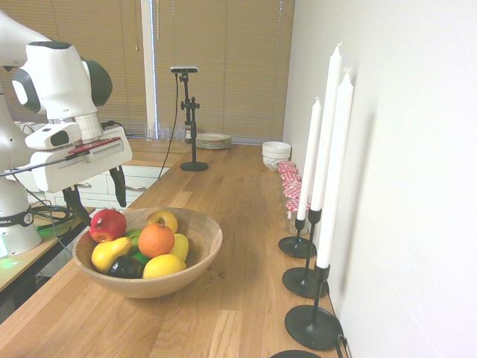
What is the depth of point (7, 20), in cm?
65.2
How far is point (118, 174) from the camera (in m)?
0.655
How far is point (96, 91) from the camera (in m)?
0.631
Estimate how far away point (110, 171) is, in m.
0.646
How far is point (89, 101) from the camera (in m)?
0.555
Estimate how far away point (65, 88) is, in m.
0.513
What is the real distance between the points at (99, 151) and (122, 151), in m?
0.054
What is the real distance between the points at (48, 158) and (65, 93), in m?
0.118
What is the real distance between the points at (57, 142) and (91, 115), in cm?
7.8
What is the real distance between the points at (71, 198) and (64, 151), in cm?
9.9
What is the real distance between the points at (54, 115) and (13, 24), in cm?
31.4
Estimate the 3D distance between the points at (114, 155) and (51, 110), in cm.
14.7
